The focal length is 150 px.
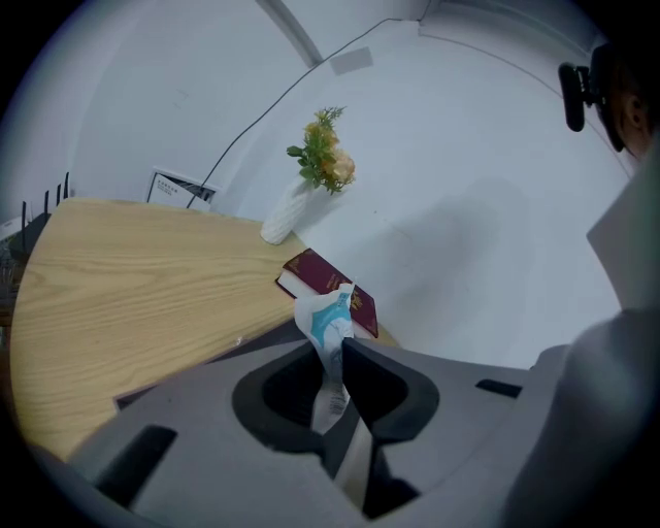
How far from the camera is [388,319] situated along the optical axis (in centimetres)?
41.2

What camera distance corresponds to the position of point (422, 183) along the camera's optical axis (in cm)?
37.2

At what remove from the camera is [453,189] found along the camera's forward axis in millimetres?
337

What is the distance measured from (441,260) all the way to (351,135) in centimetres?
50.7

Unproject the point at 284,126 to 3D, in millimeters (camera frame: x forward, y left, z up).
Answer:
(565, 210, 633)

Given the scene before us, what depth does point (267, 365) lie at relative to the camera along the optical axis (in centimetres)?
6.5

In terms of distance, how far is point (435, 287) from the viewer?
0.362 m

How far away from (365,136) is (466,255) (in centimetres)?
48.6

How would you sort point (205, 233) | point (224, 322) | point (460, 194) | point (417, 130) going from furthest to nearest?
point (417, 130)
point (460, 194)
point (205, 233)
point (224, 322)

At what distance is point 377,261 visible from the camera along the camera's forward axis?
426 millimetres

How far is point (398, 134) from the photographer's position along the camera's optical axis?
0.393m

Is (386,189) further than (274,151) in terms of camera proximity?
No

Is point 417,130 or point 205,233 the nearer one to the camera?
point 205,233

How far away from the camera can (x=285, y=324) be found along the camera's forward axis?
0.518ft

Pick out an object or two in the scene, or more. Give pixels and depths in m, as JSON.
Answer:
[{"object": "maroon book", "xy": [324, 285], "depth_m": 0.298}]

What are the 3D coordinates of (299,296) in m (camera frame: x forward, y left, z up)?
(0.278, 0.055, -0.061)

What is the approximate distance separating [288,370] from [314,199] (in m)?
0.525

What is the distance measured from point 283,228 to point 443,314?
0.471 meters
